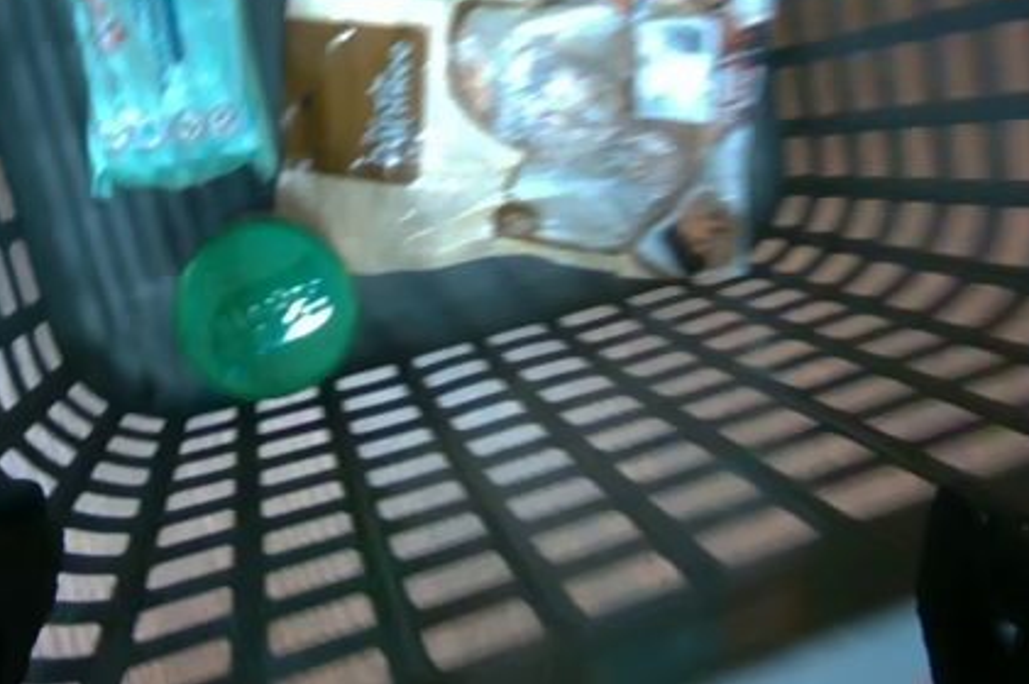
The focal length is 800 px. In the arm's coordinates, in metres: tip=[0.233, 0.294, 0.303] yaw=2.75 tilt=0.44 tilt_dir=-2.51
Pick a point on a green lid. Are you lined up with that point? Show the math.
Green lid: at (265, 291)
Where the gripper would land: (307, 293)
Error right in the image ≈ -0.016 m
Error up in the image ≈ 0.001 m
Image right, in the arm's axes = (cos(yaw), sin(yaw)) = (cos(2.75), sin(2.75)) = (-0.924, 0.382)
Image up, in the arm's axes = (-sin(yaw), cos(yaw)) = (-0.382, -0.924)
Move = error right × image right + error up × image up = -0.016 × (-0.924, 0.382) + 0.001 × (-0.382, -0.924) = (0.014, -0.007) m
Goal = tip + move = (0.233, 0.294) + (0.014, -0.007) = (0.247, 0.287) m
Length of the move = √(0.014² + (-0.007)²) = 0.016 m
Lined up (within 0.02 m)? 0.016 < 0.02, so yes
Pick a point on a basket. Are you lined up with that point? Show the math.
Basket: at (602, 480)
Where the gripper would land: (307, 293)
Error right in the image ≈ 0.081 m
Error up in the image ≈ -0.048 m
Image right, in the arm's axes = (cos(yaw), sin(yaw)) = (cos(2.75), sin(2.75)) = (-0.924, 0.382)
Image up, in the arm's axes = (-sin(yaw), cos(yaw)) = (-0.382, -0.924)
Move = error right × image right + error up × image up = 0.081 × (-0.924, 0.382) + (-0.048) × (-0.382, -0.924) = (-0.057, 0.075) m
Goal = tip + move = (0.233, 0.294) + (-0.057, 0.075) = (0.176, 0.369) m
Length of the move = √((-0.057)² + 0.075²) = 0.094 m
Lined up (within 0.02 m)? 0.094 ≥ 0.02, so no
